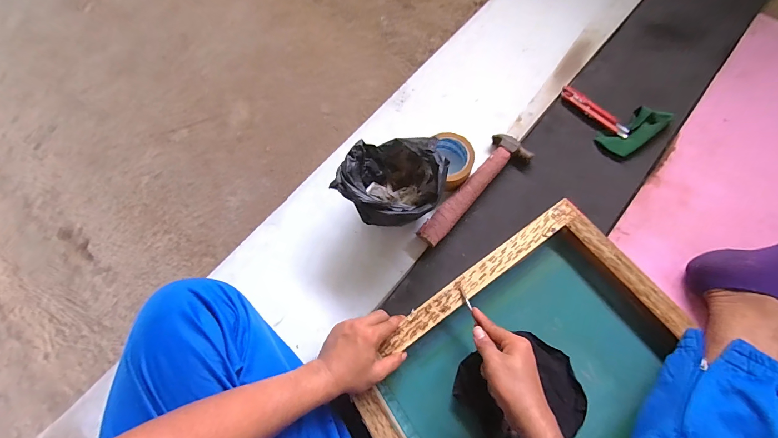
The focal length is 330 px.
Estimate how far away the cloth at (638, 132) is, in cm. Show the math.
Opposite edges: (605, 150), (666, 111)
Actual span: about 13.7 cm
Span in pixels = sqrt((666 - 605)^2 + (150 - 111)^2) = 72 px
Distance from the camera = focal length * actual span / span in pixels = 330 * 13.7 / 72 = 62.8 cm
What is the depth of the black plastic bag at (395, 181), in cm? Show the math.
Opposite edges: (329, 184), (445, 184)
Actual span: about 19.8 cm
Span in pixels = 445 - 329 = 116 px
Distance from the camera = focal length * actual span / span in pixels = 330 * 19.8 / 116 = 56.3 cm
